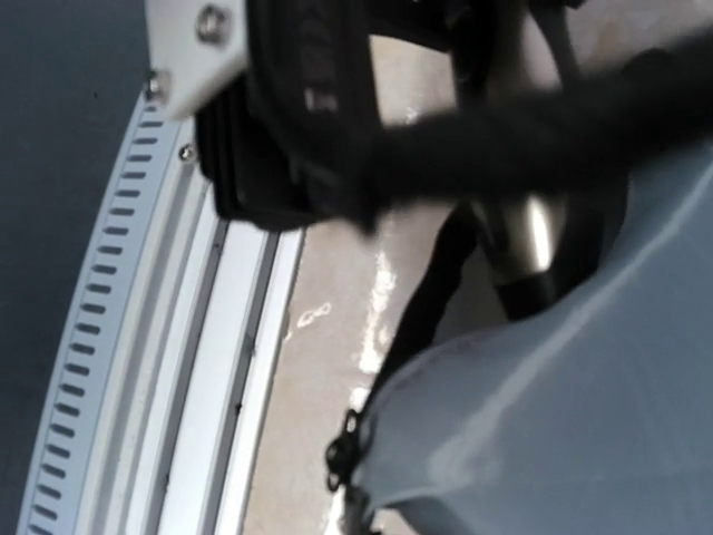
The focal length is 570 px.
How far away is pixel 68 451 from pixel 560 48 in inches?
10.96

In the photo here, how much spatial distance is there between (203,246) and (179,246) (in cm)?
1.4

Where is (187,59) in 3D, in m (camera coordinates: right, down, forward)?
(-0.029, -0.037, 0.096)

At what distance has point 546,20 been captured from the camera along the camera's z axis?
14.8 centimetres

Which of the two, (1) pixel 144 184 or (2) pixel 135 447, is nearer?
(2) pixel 135 447

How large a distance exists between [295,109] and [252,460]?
0.622 feet

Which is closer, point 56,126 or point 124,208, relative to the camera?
point 124,208

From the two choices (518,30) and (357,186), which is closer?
(357,186)

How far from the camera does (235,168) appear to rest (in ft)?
0.278

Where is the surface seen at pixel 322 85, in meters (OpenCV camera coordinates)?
(-0.004, -0.028, 0.086)

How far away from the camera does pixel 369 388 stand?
0.230 m

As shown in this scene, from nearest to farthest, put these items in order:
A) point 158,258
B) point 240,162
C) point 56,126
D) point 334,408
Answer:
point 240,162, point 334,408, point 158,258, point 56,126

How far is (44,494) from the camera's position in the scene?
0.851 feet

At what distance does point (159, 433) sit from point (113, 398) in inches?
1.30

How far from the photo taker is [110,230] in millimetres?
296

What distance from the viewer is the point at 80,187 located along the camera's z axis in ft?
1.031

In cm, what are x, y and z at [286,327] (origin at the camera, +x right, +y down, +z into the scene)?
(-2.8, 2.6, 24.9)

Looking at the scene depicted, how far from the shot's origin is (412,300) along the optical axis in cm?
23.4

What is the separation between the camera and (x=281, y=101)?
81 millimetres

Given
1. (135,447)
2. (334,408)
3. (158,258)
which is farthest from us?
(158,258)

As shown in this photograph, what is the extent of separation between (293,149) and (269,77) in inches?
0.44

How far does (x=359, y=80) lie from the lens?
0.299 ft
